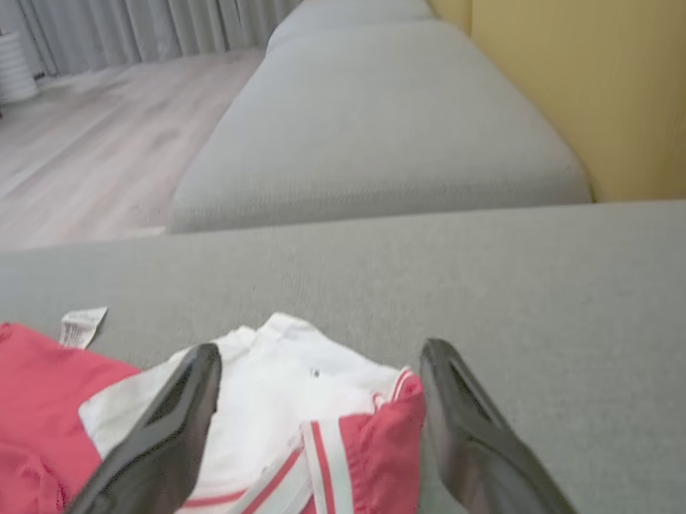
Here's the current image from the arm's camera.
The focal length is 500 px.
At what distance from the camera does point <520, 473> appear, in cm?
Approximately 7.4 cm.
distance from camera to point <260, 18>, in cm?
Approximately 349.7 cm.
Looking at this photo, what's the depth of point <353, 290>, in cm?
Approximately 36.6 cm.
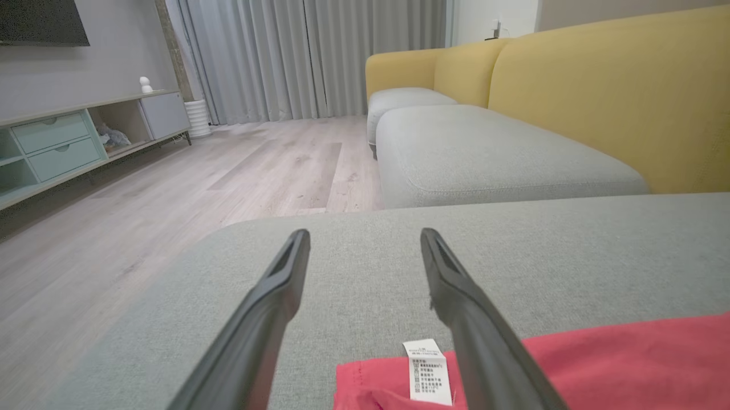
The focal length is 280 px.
At what distance from the camera does point <335, 150> appear, in cm?
Approximately 213.7 cm.
distance from camera to point <236, 94>, in cm?
Approximately 338.5 cm.
Looking at this photo, what's the depth of point <602, 188>, in cm?
Approximately 57.9 cm.
